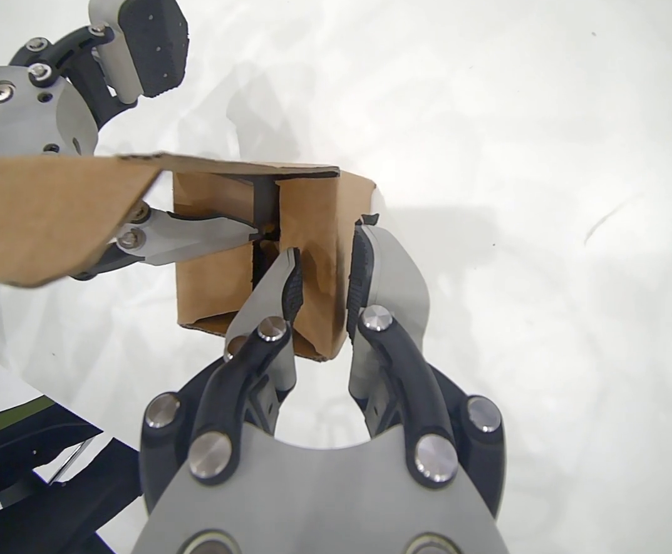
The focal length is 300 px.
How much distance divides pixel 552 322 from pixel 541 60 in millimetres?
146

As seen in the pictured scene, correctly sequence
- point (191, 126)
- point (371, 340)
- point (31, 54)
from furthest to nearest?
point (191, 126), point (31, 54), point (371, 340)

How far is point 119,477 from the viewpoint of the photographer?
0.668m

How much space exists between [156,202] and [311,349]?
0.191 meters

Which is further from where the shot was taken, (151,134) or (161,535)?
(151,134)

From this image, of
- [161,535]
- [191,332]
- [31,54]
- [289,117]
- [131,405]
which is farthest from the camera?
[131,405]

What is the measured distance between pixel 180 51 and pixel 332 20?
0.307ft

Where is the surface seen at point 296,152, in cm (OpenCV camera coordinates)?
(-2.8, -8.3, 19.4)

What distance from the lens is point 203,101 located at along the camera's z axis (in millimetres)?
205

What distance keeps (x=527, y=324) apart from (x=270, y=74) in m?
0.228

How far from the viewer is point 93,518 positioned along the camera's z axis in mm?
602

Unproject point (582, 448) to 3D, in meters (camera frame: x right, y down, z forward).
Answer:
(0.153, 0.107, 0.184)

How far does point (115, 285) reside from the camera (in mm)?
273

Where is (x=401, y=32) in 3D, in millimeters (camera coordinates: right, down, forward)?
(38, -142, 159)

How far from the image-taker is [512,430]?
0.638ft

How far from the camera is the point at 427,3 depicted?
0.497 ft

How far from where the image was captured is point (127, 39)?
0.125 metres

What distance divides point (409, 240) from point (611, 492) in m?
0.209

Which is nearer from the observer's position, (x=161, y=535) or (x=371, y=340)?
(x=161, y=535)

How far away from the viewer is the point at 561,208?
15.8 centimetres

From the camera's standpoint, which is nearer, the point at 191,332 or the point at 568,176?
the point at 568,176

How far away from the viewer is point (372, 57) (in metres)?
0.167

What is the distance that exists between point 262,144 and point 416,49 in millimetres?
114
